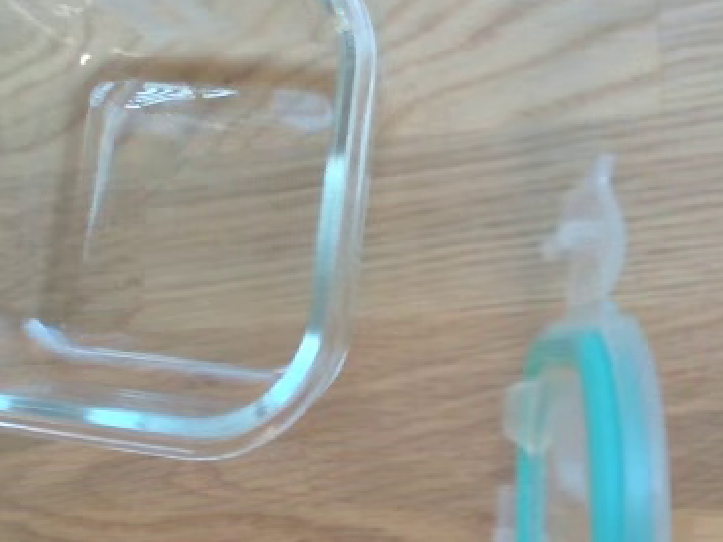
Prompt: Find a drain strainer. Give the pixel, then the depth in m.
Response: This photo doesn't show any drain strainer.

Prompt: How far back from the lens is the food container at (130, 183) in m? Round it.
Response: I'd say 0.35 m.

